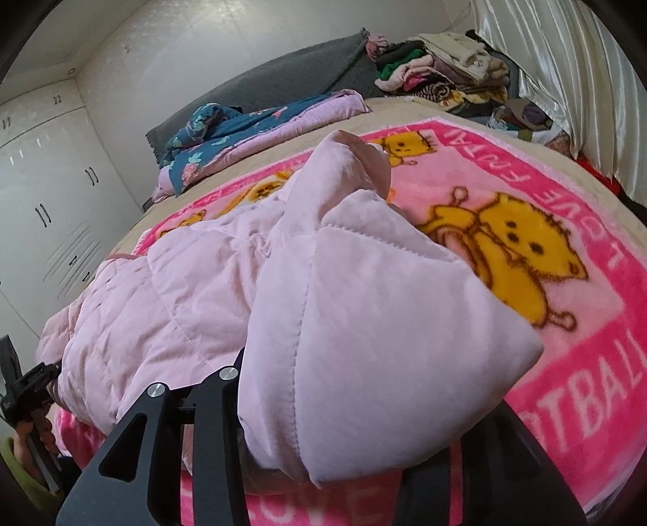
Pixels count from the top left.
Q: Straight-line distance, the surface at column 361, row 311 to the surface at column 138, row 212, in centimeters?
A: Approximately 332 cm.
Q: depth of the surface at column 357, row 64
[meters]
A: Maybe 1.47 m.
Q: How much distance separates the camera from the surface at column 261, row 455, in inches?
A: 2 in, roughly.
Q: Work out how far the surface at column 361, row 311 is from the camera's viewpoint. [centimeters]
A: About 6 cm from the camera.
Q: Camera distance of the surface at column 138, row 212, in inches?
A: 94 in from the camera.
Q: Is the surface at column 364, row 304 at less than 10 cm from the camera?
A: yes
